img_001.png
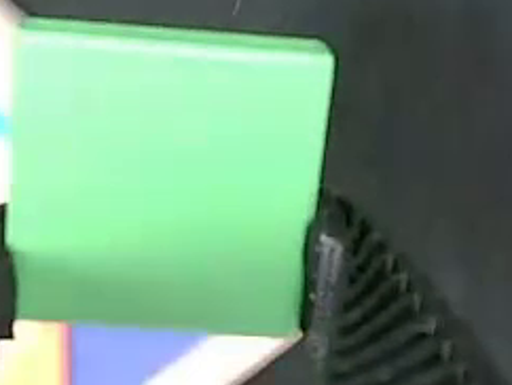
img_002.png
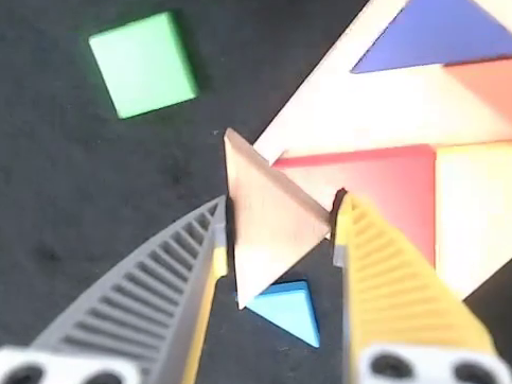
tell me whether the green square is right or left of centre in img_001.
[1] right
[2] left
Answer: 2
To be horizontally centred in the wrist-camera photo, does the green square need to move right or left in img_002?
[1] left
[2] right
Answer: 2
